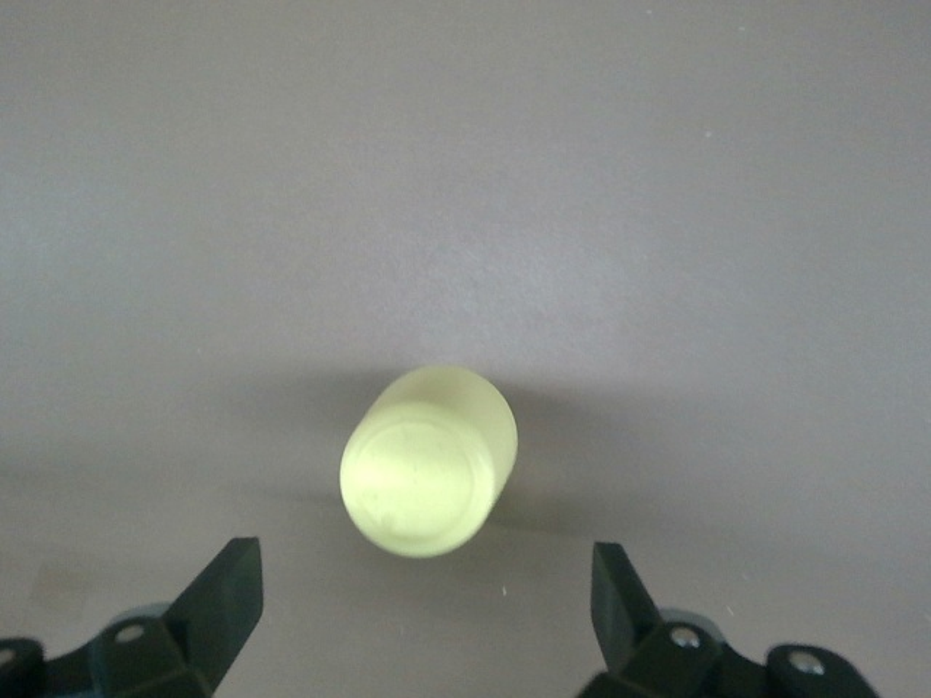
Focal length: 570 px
**Question:** Per the end effector's camera, does it need to go up or down to point at the yellow cup near (431, 451)?
**Answer:** up

**Question:** Advance the TCP 2 centimetres along its approach direction: would it remain short of the yellow cup near (431, 451)? Answer yes or no.
**Answer:** yes

